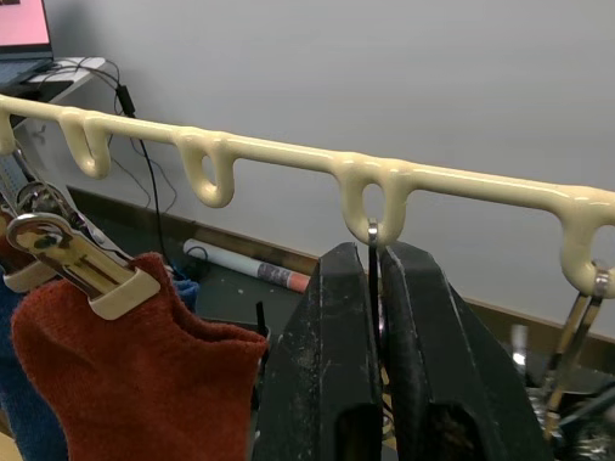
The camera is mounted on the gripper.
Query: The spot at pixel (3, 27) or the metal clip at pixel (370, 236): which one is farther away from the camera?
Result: Measured from the camera, the farther of the spot at pixel (3, 27) and the metal clip at pixel (370, 236) is the spot at pixel (3, 27).
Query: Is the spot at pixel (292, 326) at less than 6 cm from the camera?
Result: No.
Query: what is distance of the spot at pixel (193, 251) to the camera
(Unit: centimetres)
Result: The range from the camera to the spot at pixel (193, 251) is 133 cm.
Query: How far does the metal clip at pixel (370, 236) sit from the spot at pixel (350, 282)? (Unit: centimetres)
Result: In the real scene, the spot at pixel (350, 282) and the metal clip at pixel (370, 236) are separated by 2 cm, point to point.
